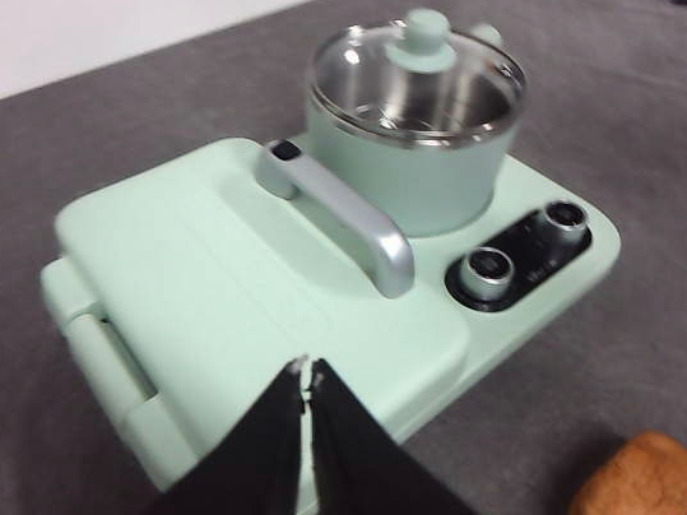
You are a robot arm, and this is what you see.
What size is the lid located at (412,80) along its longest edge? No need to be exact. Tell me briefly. It comes to about 15 cm.
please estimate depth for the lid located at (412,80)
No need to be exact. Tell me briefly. It's 41 cm away.
